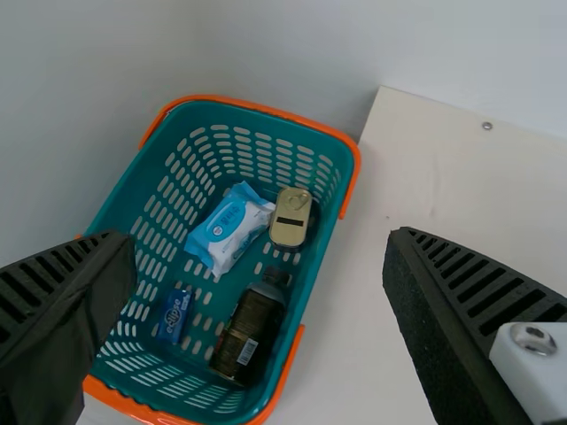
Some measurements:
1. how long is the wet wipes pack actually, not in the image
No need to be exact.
14 cm.
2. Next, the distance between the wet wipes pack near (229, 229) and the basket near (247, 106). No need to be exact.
19 cm.
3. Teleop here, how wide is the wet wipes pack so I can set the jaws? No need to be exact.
8 cm.
